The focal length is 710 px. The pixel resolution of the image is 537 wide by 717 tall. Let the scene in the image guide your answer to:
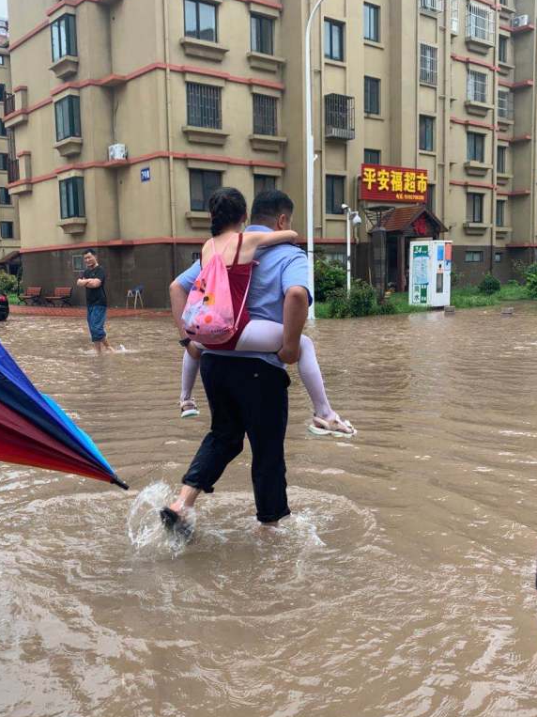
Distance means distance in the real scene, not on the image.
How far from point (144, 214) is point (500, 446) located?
21075mm

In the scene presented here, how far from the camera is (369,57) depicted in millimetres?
29409

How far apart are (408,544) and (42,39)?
30.0 m

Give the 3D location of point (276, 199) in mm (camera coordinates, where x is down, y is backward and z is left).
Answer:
(-844, -3793, -41)

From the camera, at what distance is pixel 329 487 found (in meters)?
5.07

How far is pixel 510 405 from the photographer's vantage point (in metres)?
7.67

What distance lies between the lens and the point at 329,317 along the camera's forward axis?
66.8 ft

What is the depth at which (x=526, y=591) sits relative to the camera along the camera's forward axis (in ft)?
11.2

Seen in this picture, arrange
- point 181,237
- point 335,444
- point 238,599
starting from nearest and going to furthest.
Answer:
point 238,599
point 335,444
point 181,237

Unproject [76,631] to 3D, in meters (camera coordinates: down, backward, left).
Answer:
(1.17, -3.02, 0.82)

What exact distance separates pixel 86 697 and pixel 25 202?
31023 mm

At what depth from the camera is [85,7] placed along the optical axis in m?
25.3

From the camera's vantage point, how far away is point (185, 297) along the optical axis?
405 cm

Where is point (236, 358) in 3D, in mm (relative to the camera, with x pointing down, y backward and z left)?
(0, -3658, 168)

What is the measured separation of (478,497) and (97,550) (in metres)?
2.47

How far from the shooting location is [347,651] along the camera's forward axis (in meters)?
2.88

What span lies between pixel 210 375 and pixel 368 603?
1362mm

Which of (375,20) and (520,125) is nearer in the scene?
(375,20)

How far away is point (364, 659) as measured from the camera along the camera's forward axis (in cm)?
282

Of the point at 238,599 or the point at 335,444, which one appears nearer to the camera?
the point at 238,599

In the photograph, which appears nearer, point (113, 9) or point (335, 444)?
point (335, 444)

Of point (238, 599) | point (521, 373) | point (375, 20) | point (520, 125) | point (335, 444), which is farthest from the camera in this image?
point (520, 125)

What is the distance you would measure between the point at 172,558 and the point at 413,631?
1.38 metres
